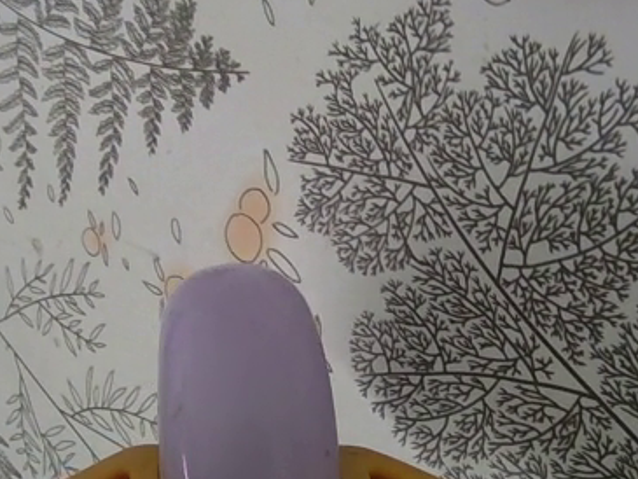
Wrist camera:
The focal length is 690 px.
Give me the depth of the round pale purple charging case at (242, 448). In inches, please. 2.8
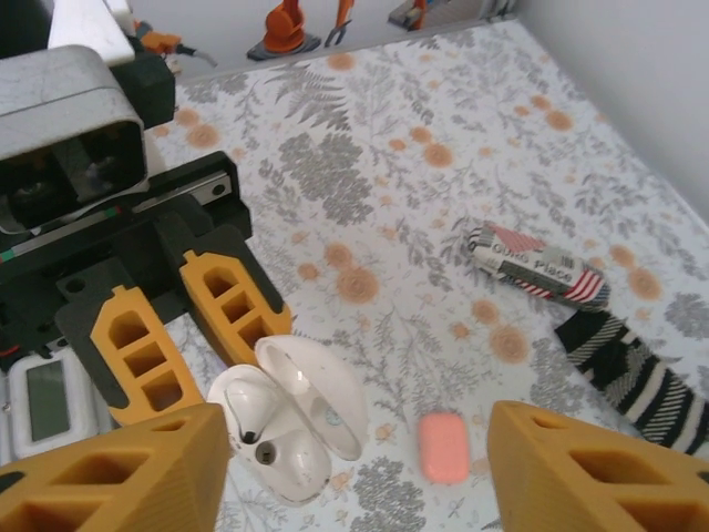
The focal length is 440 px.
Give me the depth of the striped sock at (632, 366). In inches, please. 17.7
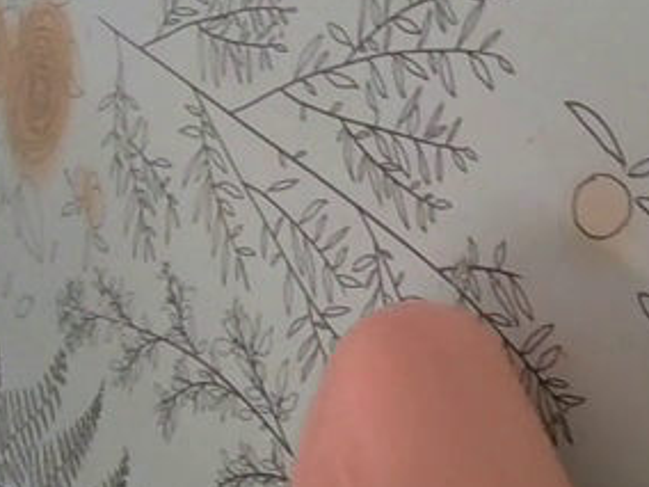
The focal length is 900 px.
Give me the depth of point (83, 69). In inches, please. 8.9
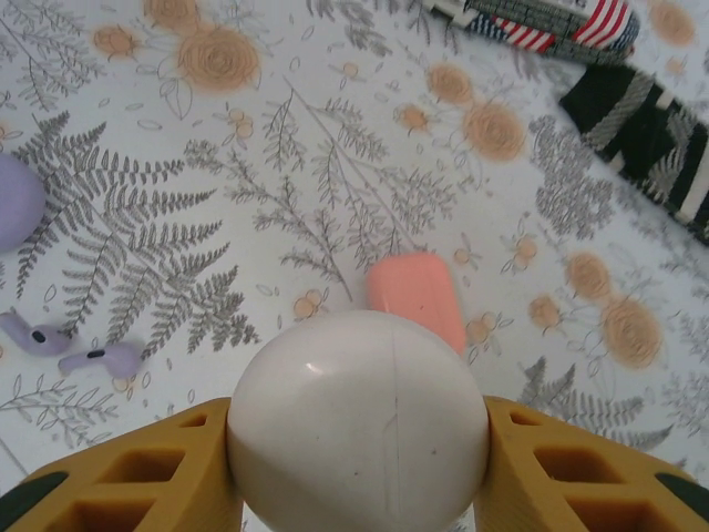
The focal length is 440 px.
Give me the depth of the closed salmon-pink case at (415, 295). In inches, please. 8.5
